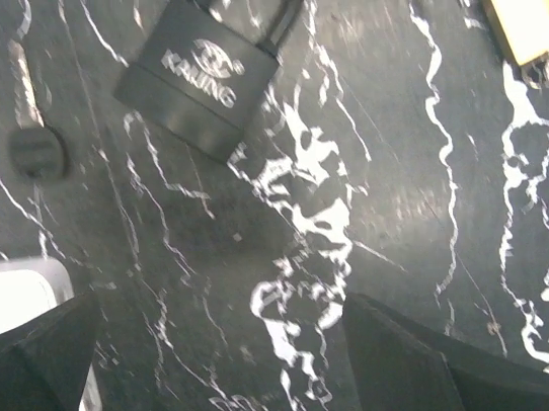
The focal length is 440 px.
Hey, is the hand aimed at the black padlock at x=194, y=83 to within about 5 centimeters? Yes
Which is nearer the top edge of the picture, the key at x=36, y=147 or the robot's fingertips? The key at x=36, y=147
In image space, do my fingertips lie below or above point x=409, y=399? Above
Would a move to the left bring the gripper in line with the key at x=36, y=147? Yes
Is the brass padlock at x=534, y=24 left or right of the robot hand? right
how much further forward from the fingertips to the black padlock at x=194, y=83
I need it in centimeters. 8.0
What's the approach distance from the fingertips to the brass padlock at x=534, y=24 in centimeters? 10.1
